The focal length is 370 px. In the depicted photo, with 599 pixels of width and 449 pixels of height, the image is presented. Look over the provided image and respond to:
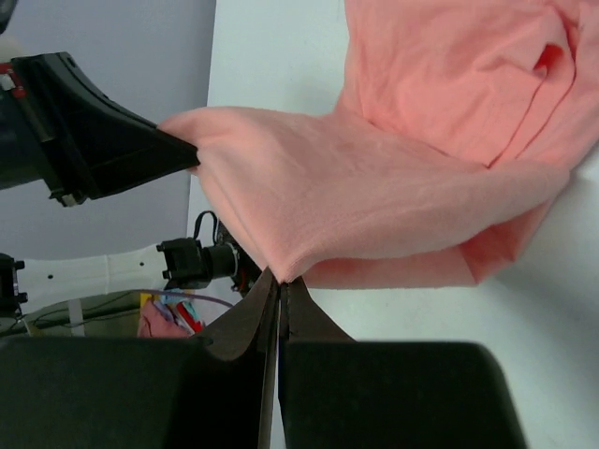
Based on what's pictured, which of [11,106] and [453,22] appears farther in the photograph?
[453,22]

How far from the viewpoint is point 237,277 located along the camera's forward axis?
0.69 meters

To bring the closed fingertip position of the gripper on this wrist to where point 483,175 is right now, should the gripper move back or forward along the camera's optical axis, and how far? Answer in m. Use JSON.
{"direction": "forward", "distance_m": 0.072}

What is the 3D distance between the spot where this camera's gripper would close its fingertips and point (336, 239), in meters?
0.03

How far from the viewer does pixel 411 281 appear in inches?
9.10

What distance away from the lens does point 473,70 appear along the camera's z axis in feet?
0.91

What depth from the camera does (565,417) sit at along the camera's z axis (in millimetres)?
255

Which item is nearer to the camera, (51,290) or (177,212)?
(51,290)

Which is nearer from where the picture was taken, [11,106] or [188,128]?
[11,106]

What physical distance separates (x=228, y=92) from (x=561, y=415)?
643 millimetres

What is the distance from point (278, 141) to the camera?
23.6 cm

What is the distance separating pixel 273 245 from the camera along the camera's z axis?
0.15 metres

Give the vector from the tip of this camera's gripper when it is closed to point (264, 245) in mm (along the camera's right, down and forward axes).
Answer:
(-8, -10, 3)

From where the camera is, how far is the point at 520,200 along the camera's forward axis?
0.21 m

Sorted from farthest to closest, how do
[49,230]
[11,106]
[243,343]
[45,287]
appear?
[49,230], [45,287], [11,106], [243,343]

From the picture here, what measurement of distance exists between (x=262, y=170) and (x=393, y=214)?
0.254 ft

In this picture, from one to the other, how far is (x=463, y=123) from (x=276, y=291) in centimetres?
24.0

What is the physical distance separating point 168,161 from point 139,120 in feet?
0.12

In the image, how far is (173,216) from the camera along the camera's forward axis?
3.062ft

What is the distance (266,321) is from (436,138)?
0.26m

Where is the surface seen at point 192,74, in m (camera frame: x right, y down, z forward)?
(-0.224, -0.325, 0.760)

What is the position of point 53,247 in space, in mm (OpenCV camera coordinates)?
(-553, 39, 815)

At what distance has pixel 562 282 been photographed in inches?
9.70

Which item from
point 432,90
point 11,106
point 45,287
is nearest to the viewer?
point 11,106

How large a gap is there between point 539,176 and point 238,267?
53.5 cm

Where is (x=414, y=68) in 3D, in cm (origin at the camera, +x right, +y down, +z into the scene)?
(9.9, -13.9, 31.4)

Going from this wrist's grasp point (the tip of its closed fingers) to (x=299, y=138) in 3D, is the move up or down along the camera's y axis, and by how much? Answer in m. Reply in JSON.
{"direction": "up", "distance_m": 0.080}
